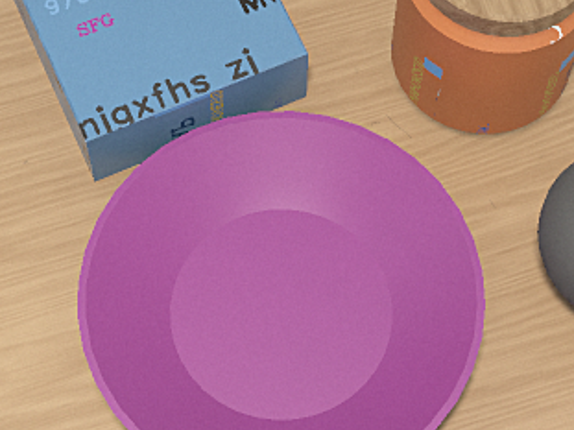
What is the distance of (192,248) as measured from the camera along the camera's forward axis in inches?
27.60

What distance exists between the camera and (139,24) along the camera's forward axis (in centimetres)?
69.9

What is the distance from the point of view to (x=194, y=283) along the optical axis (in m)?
0.696

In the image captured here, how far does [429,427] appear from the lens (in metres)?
0.655

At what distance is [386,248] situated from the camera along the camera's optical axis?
27.52 inches

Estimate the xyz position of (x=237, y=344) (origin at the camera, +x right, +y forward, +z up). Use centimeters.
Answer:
(-1.9, 68.7, -4.8)

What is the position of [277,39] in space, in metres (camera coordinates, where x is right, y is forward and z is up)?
(-0.004, 0.697, 0.067)

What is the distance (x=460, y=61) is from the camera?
2.194 feet

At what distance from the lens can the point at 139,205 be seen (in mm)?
692

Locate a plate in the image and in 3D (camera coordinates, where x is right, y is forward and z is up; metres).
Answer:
[281, 303], at (-0.002, 0.693, -0.033)

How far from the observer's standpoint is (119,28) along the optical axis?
0.698 m
